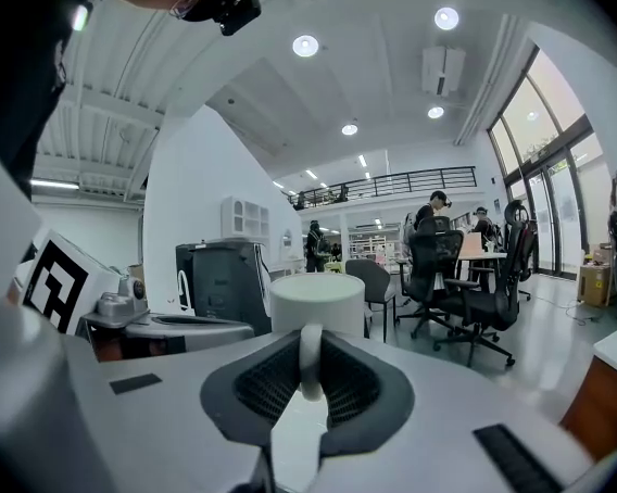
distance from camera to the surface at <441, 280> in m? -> 1.19 meters
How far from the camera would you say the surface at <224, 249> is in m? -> 1.22 meters
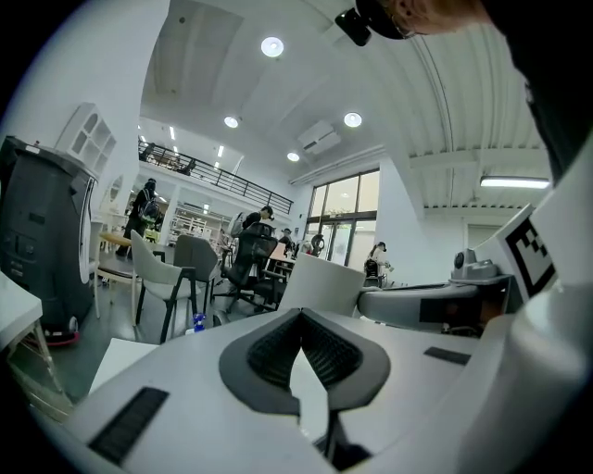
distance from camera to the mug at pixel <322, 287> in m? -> 0.13 meters
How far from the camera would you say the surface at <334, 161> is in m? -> 4.76 meters
